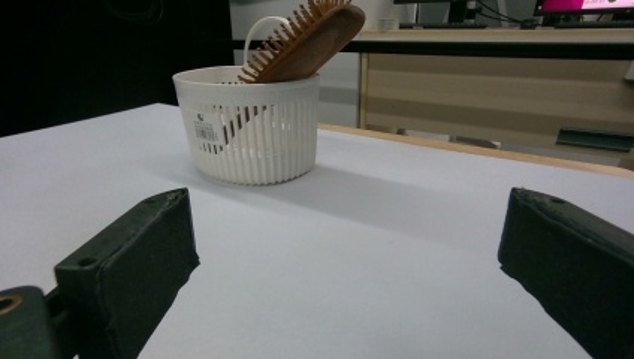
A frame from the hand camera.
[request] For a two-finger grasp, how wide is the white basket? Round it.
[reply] It's about 5 inches across.
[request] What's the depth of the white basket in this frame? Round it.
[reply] Approximately 12 inches.
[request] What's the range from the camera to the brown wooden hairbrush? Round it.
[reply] The brown wooden hairbrush sits about 10 inches away.
